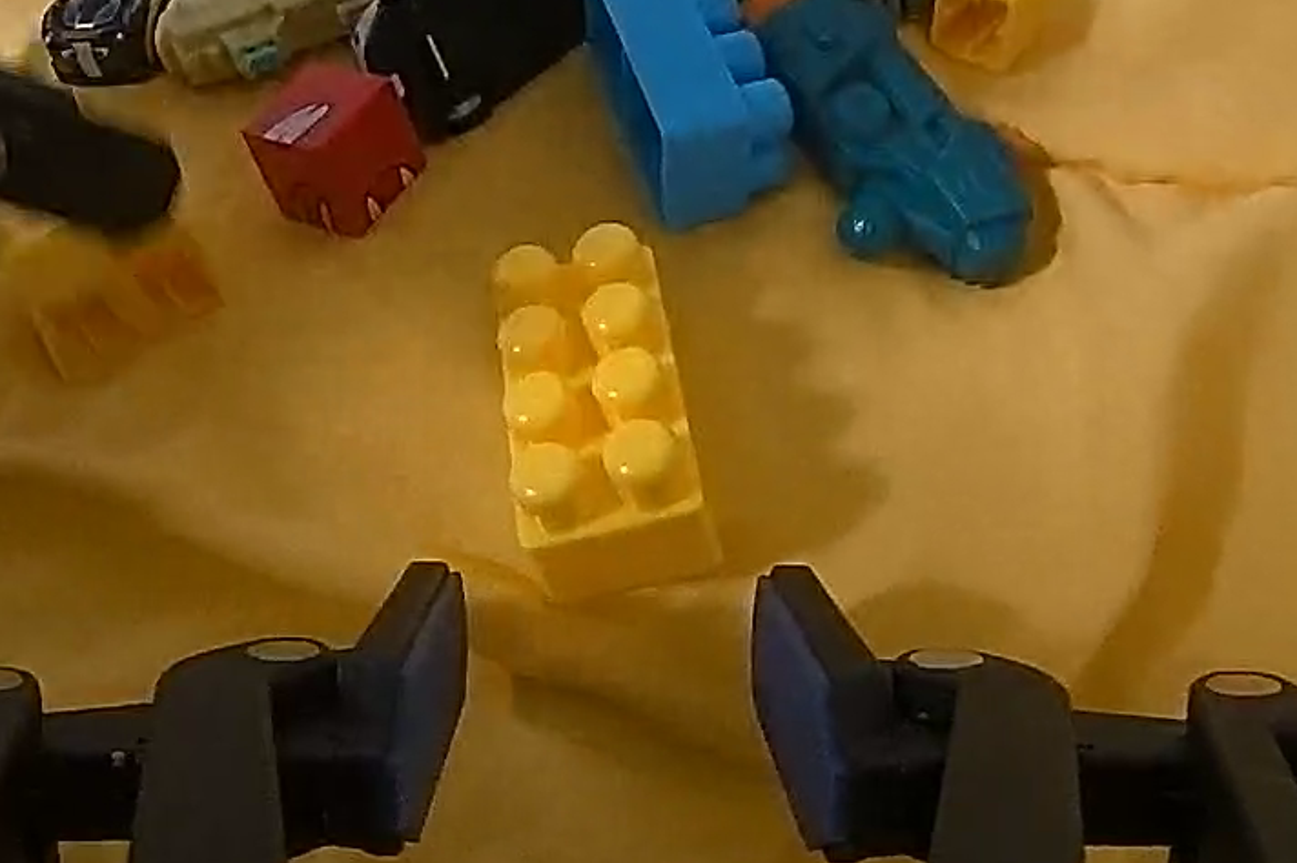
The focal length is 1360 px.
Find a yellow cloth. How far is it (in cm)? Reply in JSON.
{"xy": [1266, 332], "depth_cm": 19.5}
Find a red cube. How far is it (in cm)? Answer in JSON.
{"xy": [332, 150], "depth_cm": 22.4}
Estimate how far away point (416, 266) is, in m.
0.23
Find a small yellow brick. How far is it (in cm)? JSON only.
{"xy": [128, 304], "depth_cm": 21.9}
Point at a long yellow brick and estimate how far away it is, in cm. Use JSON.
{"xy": [602, 414], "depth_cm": 18.2}
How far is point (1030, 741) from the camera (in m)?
0.09
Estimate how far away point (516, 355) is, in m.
0.19
